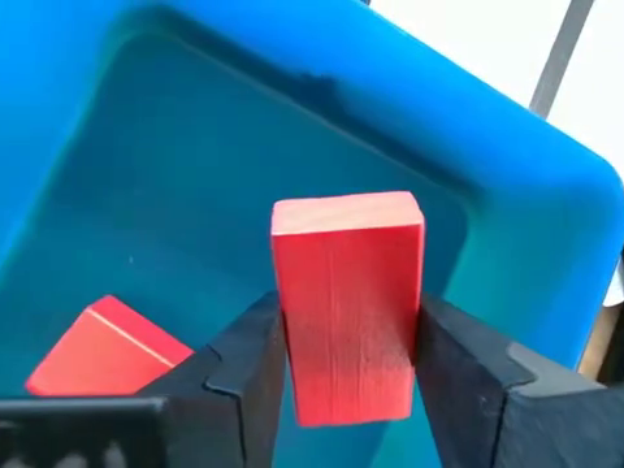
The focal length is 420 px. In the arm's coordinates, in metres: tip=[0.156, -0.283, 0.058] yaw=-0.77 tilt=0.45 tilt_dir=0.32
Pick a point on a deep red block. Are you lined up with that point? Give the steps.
Deep red block: pixel (349, 306)
Going straight down, the gripper lands at: (349, 307)
Offset right in the picture: about -0.006 m
Offset up in the picture: about 0.004 m
Picture right, in the arm's axes = (cos(yaw), sin(yaw)) = (cos(-0.77), sin(-0.77)) = (0.718, -0.696)
Picture up, in the arm's axes = (-sin(yaw), cos(yaw)) = (0.696, 0.718)
Move = offset right * picture right + offset up * picture up = -0.006 * (0.718, -0.696) + 0.004 * (0.696, 0.718) = (-0.002, 0.007) m
Target = tip + move = (0.156, -0.283) + (-0.002, 0.007) = (0.154, -0.276) m
Distance to move = sqrt((-0.002)^2 + 0.007^2) = 0.007 m
Lined up (within 0.02 m)? 0.007 < 0.02, so yes
